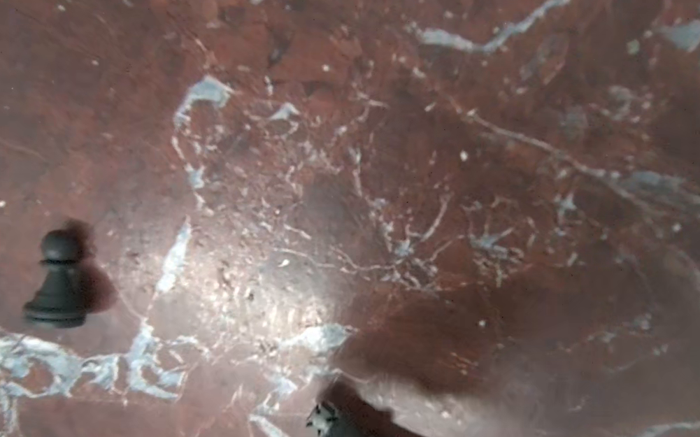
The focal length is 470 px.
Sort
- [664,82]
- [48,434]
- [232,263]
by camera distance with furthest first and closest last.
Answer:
1. [48,434]
2. [232,263]
3. [664,82]

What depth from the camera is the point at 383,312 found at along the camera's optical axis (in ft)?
0.393

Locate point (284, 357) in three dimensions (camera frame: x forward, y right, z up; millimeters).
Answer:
(127, -18, -36)

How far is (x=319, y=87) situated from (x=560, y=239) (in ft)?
0.210

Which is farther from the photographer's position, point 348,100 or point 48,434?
point 48,434

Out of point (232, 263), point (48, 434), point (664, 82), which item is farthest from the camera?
point (48, 434)

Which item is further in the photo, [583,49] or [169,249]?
[169,249]

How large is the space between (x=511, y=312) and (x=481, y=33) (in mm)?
59

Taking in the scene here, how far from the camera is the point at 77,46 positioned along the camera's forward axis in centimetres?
12.0

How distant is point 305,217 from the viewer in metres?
0.119

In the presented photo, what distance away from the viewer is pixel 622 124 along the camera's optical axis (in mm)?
104

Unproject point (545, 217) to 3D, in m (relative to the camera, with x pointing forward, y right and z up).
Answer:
(0.110, 0.044, 0.000)

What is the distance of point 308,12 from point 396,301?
0.066 meters

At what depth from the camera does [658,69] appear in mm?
102

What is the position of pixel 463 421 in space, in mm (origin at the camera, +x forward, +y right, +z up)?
(121, 30, -51)

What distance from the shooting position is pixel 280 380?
0.128 m

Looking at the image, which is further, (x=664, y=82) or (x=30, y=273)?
(x=30, y=273)

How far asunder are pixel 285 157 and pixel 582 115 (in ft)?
0.217

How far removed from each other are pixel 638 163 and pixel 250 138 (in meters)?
0.087

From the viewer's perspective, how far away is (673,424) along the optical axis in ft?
0.371

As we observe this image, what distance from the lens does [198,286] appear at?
0.127 meters

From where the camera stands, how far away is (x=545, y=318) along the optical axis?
0.114 metres

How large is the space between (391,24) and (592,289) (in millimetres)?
72
